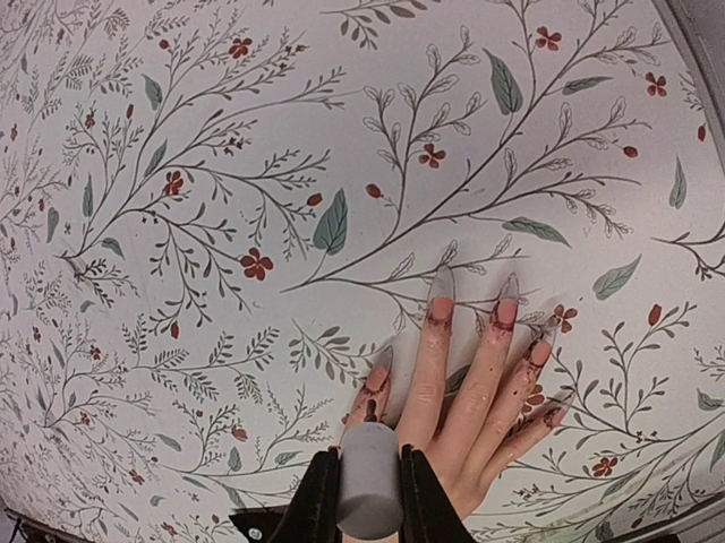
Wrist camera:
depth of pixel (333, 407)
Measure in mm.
210 millimeters
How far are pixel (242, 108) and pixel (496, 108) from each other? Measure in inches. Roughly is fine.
5 inches
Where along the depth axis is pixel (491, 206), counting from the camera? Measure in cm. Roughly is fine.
17 centimeters
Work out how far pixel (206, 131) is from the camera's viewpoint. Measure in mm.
202 millimeters
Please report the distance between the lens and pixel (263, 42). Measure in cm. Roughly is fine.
19 centimeters
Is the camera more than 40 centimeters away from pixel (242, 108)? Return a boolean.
false
